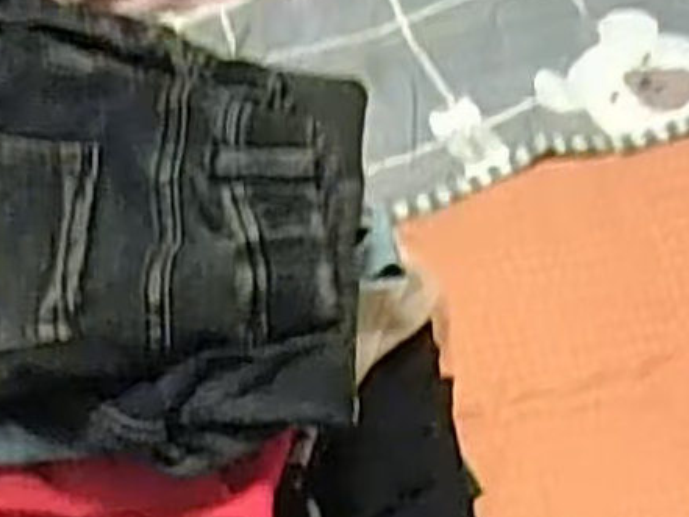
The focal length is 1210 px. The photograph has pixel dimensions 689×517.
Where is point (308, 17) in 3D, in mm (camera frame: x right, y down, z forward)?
(-34, -225, 1153)

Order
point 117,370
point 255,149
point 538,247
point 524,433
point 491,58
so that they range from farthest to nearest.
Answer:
point 491,58 > point 538,247 > point 524,433 > point 255,149 > point 117,370

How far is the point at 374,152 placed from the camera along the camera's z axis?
1020mm

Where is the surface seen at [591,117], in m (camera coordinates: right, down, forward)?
(0.211, -0.120, 1.046)

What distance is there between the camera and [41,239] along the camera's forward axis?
63.5cm

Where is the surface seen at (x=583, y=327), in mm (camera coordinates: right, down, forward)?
(185, 53, 939)

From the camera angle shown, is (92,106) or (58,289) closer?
(58,289)

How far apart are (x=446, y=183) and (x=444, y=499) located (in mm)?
315

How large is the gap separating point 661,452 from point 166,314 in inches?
17.69

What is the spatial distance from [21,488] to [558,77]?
615 millimetres

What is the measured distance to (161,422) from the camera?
60.4 cm

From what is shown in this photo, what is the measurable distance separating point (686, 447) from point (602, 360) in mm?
90

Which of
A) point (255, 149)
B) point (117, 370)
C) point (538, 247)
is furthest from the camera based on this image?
point (538, 247)

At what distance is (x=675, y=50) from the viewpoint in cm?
110.2

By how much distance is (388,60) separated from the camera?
108.6cm

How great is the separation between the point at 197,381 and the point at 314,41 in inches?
23.51

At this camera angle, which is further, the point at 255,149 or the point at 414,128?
the point at 414,128

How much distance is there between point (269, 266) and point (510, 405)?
1.123ft

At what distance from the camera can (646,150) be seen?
103.6 centimetres

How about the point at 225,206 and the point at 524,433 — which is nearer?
the point at 225,206

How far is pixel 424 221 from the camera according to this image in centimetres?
99.0

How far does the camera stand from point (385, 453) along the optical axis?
0.776 meters

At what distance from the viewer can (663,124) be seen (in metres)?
1.052
